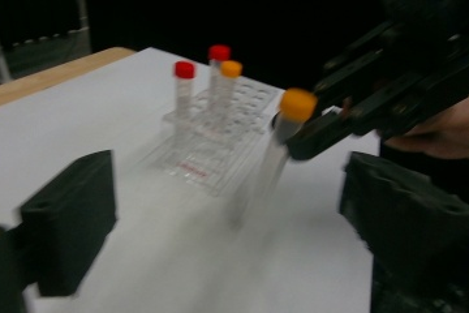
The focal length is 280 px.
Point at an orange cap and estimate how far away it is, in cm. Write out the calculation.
Pixel: (298, 101)
Edge pixels: (292, 120), (303, 89)
Apparent span = √((303 − 292)² + (120 − 89)²) = 33 px
Actual span ≈ 2.2 cm
Depth = focal length × actual span ÷ apparent span = 280 × 2.2 ÷ 33 = 18.7 cm
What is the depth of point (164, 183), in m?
0.322
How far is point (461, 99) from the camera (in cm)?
16.5
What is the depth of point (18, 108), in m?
0.399
